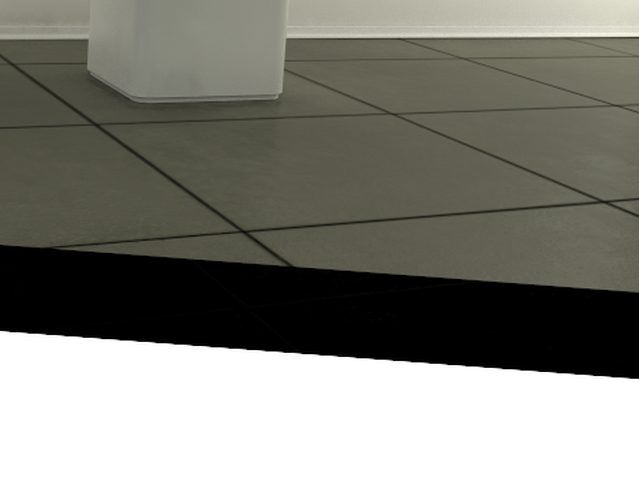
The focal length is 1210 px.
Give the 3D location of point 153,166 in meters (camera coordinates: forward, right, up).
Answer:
(1.88, -0.26, 0.11)

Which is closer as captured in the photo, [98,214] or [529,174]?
[98,214]

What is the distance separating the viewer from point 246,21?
2.35 meters

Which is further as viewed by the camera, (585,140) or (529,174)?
(585,140)

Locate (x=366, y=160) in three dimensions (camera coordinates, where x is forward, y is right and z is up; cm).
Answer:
(202, 8, 13)

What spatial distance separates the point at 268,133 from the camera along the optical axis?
2.15 metres

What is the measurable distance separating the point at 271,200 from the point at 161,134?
1.33 feet

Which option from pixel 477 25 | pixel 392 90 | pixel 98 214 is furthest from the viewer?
pixel 477 25

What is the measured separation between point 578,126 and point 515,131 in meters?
0.17

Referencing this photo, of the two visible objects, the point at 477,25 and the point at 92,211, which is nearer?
the point at 92,211

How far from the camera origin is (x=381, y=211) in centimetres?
174

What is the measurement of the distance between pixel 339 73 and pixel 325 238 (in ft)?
4.14

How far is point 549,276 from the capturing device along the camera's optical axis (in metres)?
1.53

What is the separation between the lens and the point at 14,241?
1.49 m

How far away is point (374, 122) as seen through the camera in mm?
2315

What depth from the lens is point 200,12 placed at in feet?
7.55

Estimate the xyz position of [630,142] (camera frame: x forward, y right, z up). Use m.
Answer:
(2.32, 0.59, 0.18)

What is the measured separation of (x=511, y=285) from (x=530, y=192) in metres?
0.19

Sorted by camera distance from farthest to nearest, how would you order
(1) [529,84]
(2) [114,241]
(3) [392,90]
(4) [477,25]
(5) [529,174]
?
1. (4) [477,25]
2. (1) [529,84]
3. (3) [392,90]
4. (5) [529,174]
5. (2) [114,241]

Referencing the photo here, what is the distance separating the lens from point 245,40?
93.1 inches

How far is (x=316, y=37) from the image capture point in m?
3.30

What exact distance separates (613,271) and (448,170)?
483mm

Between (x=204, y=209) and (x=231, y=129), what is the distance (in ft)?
1.66
